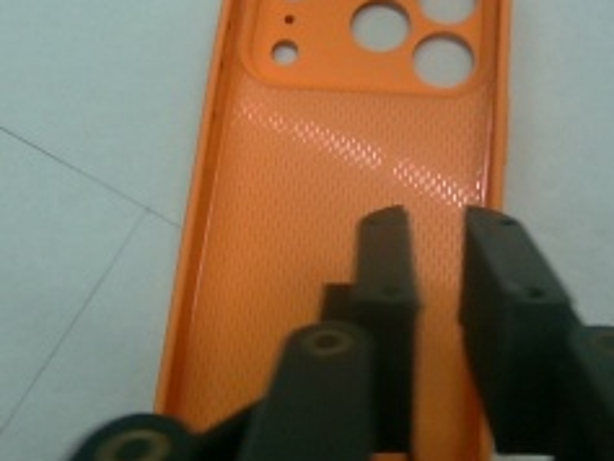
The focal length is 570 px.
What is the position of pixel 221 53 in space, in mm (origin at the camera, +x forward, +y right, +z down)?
(158, -23, -49)

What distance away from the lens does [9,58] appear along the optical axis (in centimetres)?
17.7

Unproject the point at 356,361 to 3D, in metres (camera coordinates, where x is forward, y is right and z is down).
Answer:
(0.068, 0.006, 0.016)

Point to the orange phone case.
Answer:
(345, 216)

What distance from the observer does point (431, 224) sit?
14.0 centimetres

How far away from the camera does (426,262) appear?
0.427 ft

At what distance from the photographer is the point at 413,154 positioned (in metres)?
0.147

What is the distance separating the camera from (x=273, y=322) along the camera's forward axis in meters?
0.143

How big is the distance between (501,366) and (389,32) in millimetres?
113

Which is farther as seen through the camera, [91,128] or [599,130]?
[91,128]

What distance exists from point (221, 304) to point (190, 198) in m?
0.029

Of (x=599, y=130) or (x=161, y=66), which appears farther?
(x=161, y=66)

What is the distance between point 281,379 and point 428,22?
123mm

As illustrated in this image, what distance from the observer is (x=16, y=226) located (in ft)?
0.534

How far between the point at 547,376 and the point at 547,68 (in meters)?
0.105

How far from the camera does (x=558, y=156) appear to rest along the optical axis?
0.460 feet

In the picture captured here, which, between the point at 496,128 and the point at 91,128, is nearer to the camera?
the point at 496,128

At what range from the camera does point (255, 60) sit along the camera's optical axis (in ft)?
0.530
